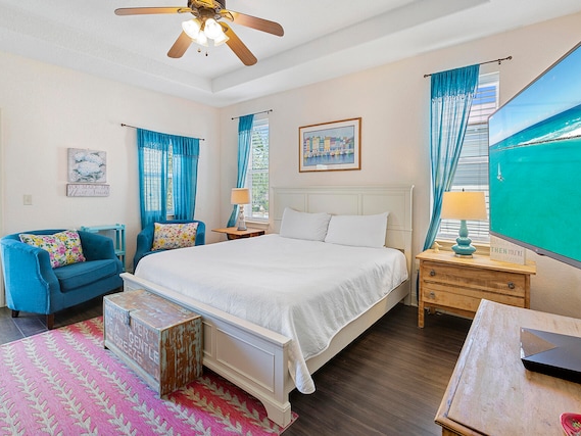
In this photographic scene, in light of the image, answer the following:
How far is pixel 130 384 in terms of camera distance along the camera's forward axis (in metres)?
1.99

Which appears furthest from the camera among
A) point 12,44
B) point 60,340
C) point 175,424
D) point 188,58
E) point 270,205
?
point 270,205

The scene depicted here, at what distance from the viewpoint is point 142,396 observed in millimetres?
1870

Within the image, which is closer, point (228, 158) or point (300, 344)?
point (300, 344)

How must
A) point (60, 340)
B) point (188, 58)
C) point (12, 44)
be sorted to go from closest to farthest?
point (60, 340) < point (12, 44) < point (188, 58)

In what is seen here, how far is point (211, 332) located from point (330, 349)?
0.79 meters

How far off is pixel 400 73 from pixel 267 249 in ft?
8.08

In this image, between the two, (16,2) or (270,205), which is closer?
(16,2)

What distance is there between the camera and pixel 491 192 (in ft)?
4.81

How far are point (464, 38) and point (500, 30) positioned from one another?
0.29m

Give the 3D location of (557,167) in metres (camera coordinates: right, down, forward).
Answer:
(0.75, -0.14, 0.87)

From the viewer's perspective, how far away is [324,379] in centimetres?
206

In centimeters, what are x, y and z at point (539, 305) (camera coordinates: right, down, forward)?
(221, 78, 276)

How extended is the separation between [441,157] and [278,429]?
2.81 meters

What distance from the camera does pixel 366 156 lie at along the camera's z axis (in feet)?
12.3

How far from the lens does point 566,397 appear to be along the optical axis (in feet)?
2.45

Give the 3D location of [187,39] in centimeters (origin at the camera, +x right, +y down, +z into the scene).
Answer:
(-86, -148, 252)

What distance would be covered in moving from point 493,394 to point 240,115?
5.02 m

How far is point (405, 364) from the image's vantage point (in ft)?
7.42

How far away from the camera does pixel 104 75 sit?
3.81 m

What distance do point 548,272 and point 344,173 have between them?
7.40 feet

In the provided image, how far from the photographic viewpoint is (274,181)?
15.5 ft

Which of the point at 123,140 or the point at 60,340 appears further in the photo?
the point at 123,140
